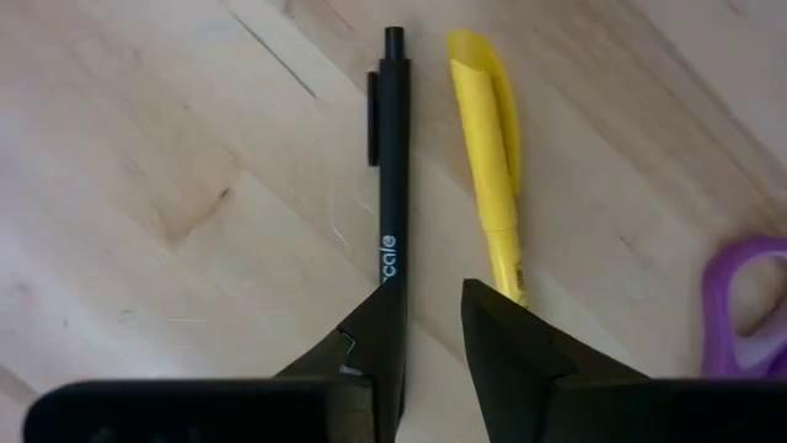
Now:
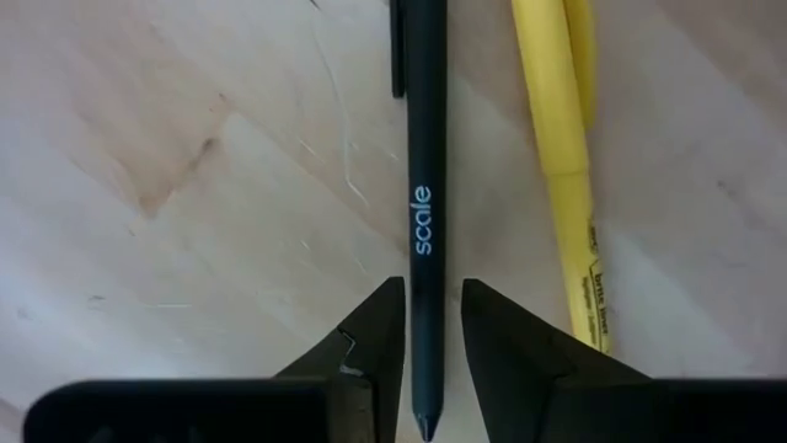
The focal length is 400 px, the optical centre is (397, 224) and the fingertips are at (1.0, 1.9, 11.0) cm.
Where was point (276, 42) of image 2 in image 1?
[279, 120]
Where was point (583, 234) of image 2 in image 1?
[513, 275]
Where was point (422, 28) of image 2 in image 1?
[390, 118]
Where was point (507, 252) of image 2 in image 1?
[452, 291]
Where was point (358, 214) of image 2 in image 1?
[340, 253]
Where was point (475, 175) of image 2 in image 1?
[430, 228]
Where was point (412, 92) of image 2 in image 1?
[383, 162]
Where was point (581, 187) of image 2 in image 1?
[511, 239]
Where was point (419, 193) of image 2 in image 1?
[387, 240]
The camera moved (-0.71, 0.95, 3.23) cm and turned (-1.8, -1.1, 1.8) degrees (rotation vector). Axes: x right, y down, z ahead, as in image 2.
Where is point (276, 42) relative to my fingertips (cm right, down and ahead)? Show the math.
Match in image 1: (279, 120)
Lens distortion: small
Corrected for the turn = (279, 120) rotated by (1.8, 1.1, -1.8) degrees = (283, 111)
Shift in y = 111 − 42 = 69 px
Pixels from centre = 111 − 224 = -113 px
Depth = (focal length × move down − pixels from centre × move ahead) / shift = (400 × 0.95 − (-113) × 3.23) / 69 = (380 − (-364.99)) / 69 = 744.99 / 69 = 10.8 cm
Right of the camera = (x − centre x) × depth / focal length = (276 − 397) × 10.8 / 400 = -3.3 cm
Down from the camera = (y − centre y) × depth / focal length = (42 − 224) × 10.8 / 400 = -4.9 cm
Offset = (right, down, depth) − fingertips = (-3.3, -4.9, 10.8) − (1.0, 1.9, 11.0) = (-4.3, -6.8, -0.2) cm
Is that point where the fingertips would close? no
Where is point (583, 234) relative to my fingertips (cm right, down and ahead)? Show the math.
Match in image 1: (513, 275)
Lens distortion: small
Corrected for the turn = (513, 275) rotated by (1.8, 1.1, -1.8) degrees = (522, 259)
Shift in x = 522 − 583 = -61 px
Pixels from centre = 522 − 397 = 125 px
Depth = (focal length × move right − pixels from centre × move ahead) / shift = (400 × (-0.71) − 125 × 3.23) / (-61) = (-284 − 403.75) / (-61) = -687.75 / (-61) = 11.3 cm
Right of the camera = (x − centre x) × depth / focal length = (583 − 397) × 11.3 / 400 = 5.3 cm
Down from the camera = (y − centre y) × depth / focal length = (234 − 224) × 11.3 / 400 = 0.3 cm
Offset = (right, down, depth) − fingertips = (5.3, 0.3, 11.3) − (1.0, 1.9, 11.0) = (4.3, -1.6, 0.3) cm
Is that point where the fingertips would close? maybe
